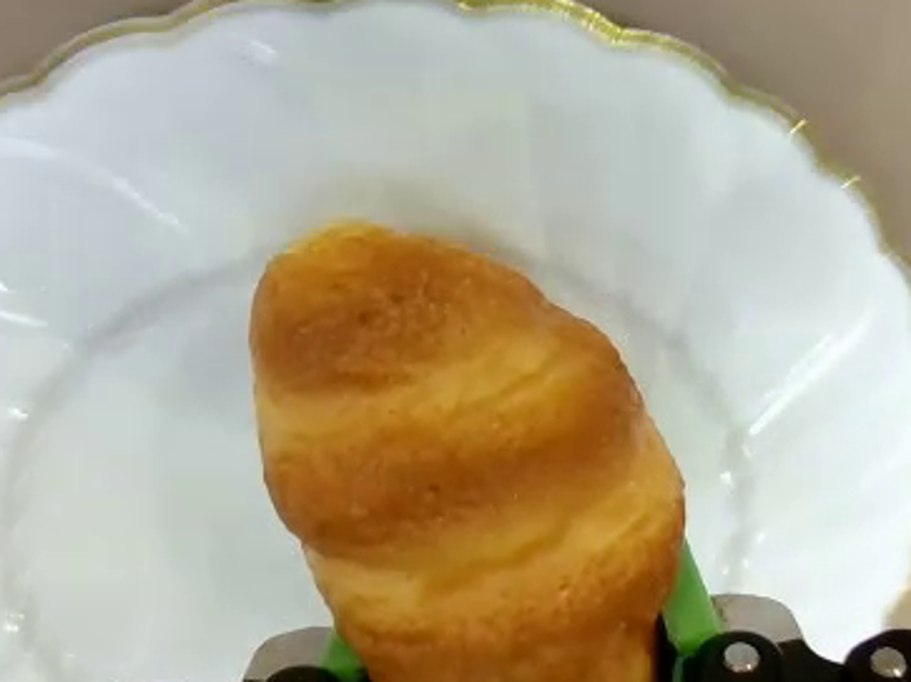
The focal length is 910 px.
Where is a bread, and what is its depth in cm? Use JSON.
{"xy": [475, 480], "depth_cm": 10.7}
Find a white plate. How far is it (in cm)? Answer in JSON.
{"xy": [43, 532], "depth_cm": 14.9}
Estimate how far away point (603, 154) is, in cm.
12.6
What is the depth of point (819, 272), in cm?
13.9
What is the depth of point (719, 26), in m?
0.132
